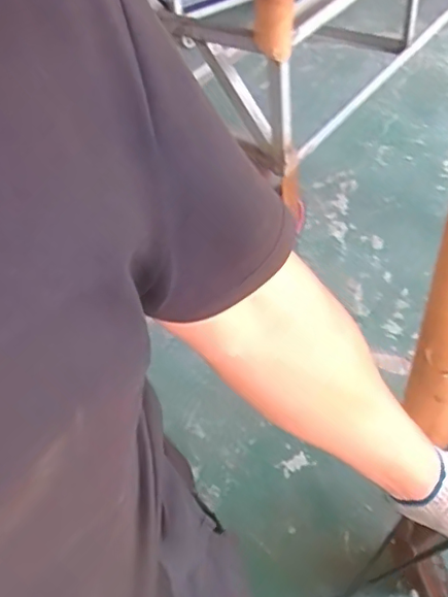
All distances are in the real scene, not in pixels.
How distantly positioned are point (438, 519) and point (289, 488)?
99.6cm

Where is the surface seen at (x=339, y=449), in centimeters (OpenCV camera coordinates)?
(9.5, 12.4, 49.0)

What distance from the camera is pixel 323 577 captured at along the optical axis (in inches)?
50.98

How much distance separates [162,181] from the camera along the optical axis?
0.897 feet

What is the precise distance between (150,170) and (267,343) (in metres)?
0.193

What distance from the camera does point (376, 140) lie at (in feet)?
7.637

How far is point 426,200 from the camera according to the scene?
209.2cm

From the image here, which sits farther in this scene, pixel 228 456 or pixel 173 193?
pixel 228 456

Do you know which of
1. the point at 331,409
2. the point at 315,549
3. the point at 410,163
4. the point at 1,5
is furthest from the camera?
the point at 410,163

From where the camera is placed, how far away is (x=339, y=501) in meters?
1.431

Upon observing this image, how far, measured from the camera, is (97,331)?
0.239 meters

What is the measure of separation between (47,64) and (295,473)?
1405 millimetres

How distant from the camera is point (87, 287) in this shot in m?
0.231

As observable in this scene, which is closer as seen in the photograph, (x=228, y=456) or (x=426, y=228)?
(x=228, y=456)

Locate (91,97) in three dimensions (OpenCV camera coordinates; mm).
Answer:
(-53, -80, 233)

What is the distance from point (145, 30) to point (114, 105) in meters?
0.043

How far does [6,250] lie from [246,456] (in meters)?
1.417

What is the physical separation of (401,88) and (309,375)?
2.478 metres

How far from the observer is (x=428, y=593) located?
1098mm

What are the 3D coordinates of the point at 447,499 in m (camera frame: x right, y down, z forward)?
(0.190, 0.171, 0.505)

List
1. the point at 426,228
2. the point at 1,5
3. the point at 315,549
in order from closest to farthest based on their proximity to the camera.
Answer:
the point at 1,5, the point at 315,549, the point at 426,228

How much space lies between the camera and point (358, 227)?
2.060m
